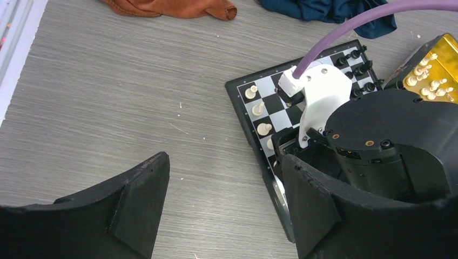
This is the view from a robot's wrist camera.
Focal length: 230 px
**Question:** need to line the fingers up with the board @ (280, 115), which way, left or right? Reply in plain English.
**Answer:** Aligning the TCP with the board requires a shift to the right.

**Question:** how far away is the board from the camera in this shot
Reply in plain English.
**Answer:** The camera depth at the board is 395 mm.

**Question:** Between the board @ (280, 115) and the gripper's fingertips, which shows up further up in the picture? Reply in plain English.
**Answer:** The board @ (280, 115) is further up in the picture.

